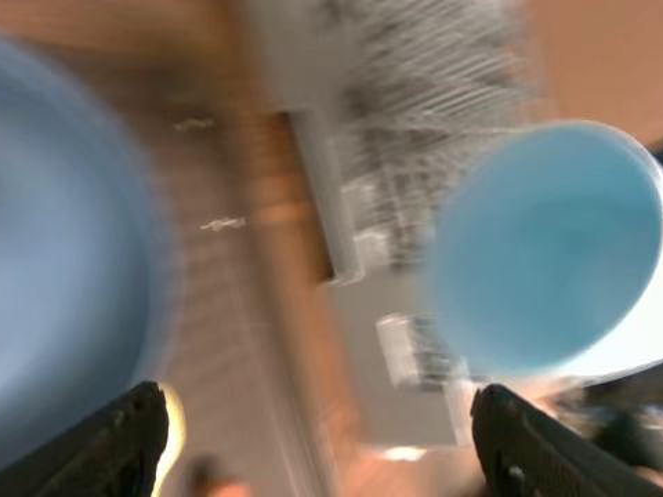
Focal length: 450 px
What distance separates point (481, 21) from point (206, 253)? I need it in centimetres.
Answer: approx 56.6 cm
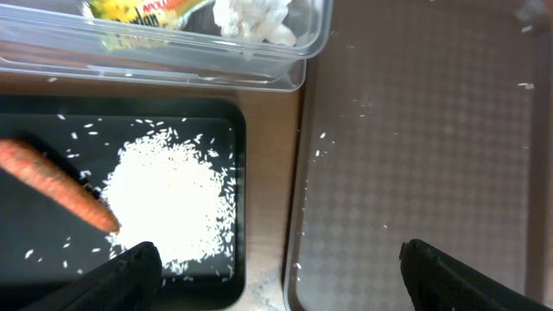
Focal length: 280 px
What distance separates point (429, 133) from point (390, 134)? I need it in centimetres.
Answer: approx 4.8 cm
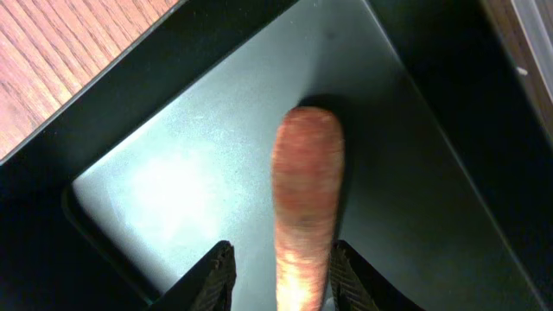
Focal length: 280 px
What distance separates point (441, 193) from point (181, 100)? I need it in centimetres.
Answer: approx 12.1 cm
